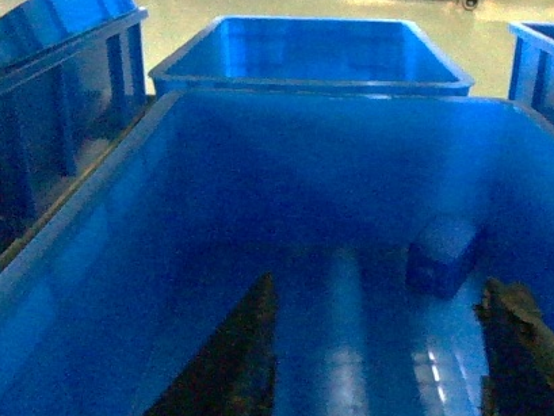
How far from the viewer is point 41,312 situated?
0.244 meters

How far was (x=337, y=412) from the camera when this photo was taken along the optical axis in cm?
37.0

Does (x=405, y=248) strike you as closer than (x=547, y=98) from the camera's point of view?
Yes

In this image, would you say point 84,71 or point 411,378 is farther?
point 84,71

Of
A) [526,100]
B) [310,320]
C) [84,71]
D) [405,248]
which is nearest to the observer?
[310,320]

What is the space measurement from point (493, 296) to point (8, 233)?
542mm

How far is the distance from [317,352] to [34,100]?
38.5 cm

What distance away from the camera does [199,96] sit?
48.3 cm

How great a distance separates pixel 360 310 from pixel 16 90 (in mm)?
379

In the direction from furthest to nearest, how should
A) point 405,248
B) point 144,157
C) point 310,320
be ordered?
point 405,248 > point 310,320 > point 144,157

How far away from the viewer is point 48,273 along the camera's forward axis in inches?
9.90

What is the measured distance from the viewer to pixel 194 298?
18.57 inches

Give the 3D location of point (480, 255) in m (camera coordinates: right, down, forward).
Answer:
(0.188, 0.045, 0.495)

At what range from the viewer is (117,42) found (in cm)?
79.2

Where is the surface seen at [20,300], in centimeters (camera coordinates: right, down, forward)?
(-10.0, 3.6, 23.0)

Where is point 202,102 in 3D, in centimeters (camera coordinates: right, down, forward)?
(-6.4, -9.3, 48.5)

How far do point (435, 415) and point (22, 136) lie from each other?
441mm

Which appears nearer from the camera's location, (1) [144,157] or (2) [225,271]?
(1) [144,157]

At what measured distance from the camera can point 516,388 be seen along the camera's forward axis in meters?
0.078

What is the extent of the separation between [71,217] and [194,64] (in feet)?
1.420

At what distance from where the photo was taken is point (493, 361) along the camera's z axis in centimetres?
8.9

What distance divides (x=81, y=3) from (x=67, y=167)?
0.696 feet

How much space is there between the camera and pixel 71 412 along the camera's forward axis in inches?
10.76
